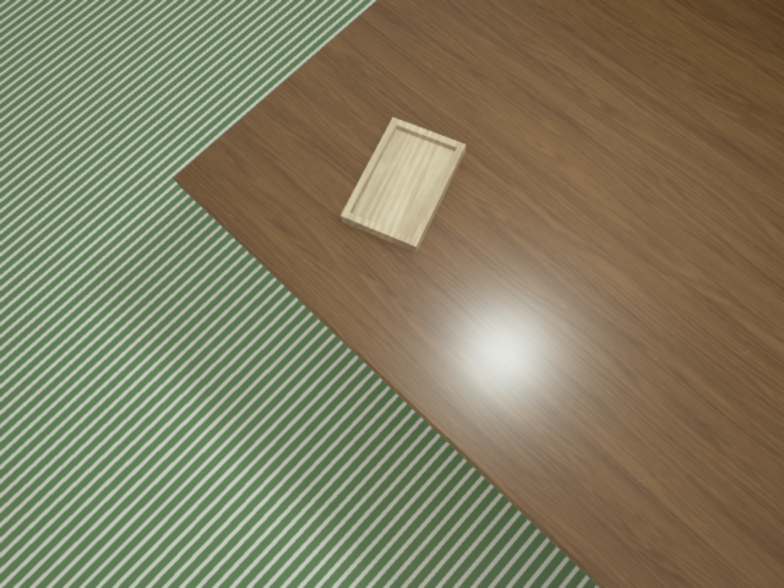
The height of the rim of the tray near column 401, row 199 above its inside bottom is 1.0 centimeters.
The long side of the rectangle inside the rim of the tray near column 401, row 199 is 12.5 centimeters.
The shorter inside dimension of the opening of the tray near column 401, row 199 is 7.8 centimeters.
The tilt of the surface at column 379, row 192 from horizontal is 0°.
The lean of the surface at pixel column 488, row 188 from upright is 90°.
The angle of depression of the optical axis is 72°.
